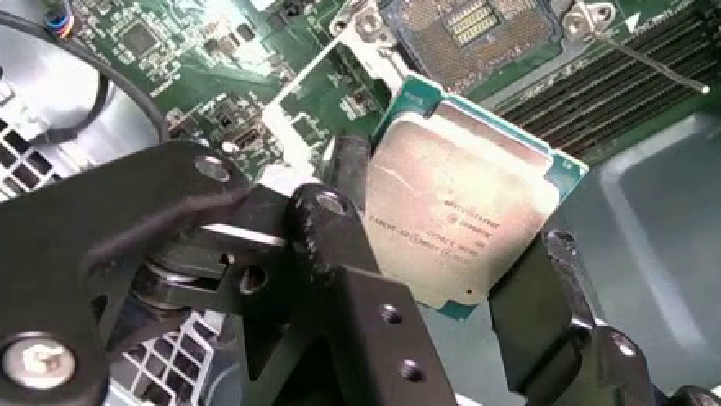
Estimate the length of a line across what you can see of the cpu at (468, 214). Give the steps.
Real size ≈ 4.2 cm
Edge pixels: (369, 161), (527, 246)
Size in pixels = √((527 - 369)² + (246 - 161)²) = 179 px
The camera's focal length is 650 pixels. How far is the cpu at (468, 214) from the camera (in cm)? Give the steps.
Depth = focal length × real size / size in pixels = 650 × 4.2 / 179 = 15.3 cm
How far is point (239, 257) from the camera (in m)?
0.107
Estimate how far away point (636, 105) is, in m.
0.287
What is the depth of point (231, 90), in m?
0.287
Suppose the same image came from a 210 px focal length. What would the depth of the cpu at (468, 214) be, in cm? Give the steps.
Depth = focal length × real size / size in pixels = 210 × 4.2 / 179 = 4.9 cm
